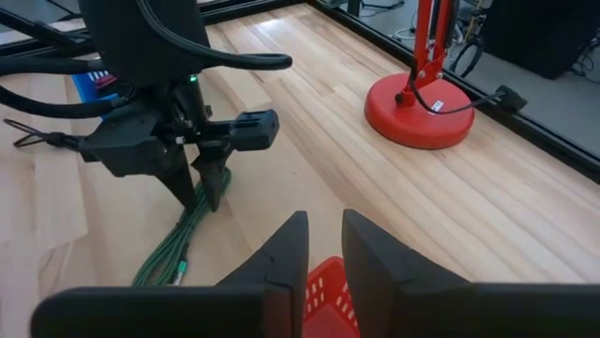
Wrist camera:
What depth would a depth sensor at the camera report for the red basket at pixel column 330, row 318?
(A) 5.9 inches
(B) 10.0 inches

B

To center the red basket at pixel column 330, row 318 on the gripper's axis, what sideways and vertical motion is required?
(A) right: 0.6 inches; up: 5.9 inches
(B) right: 0.6 inches; down: 5.9 inches

B

